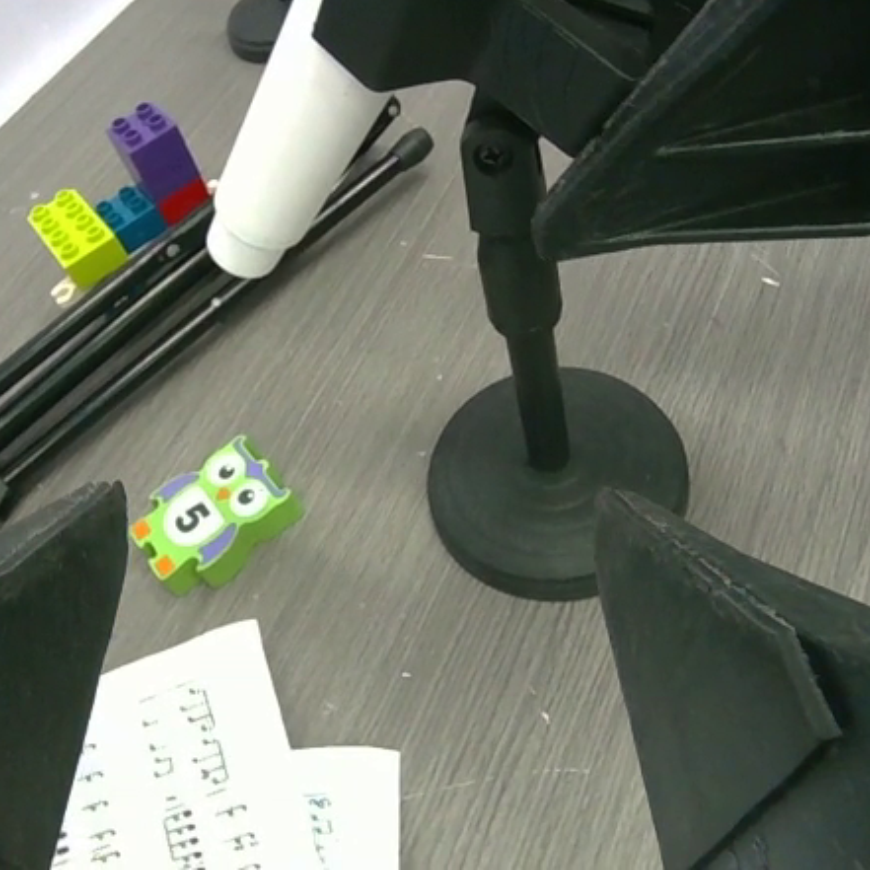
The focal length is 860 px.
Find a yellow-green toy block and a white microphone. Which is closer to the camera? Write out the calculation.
Yellow-green toy block: pixel (85, 247), depth ~ 45.2 cm
White microphone: pixel (312, 111), depth ~ 22.4 cm
Comparison: 22.4 < 45.2
Answer: white microphone
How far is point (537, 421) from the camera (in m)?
0.327
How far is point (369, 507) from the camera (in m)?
0.386
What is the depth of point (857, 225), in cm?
19.0
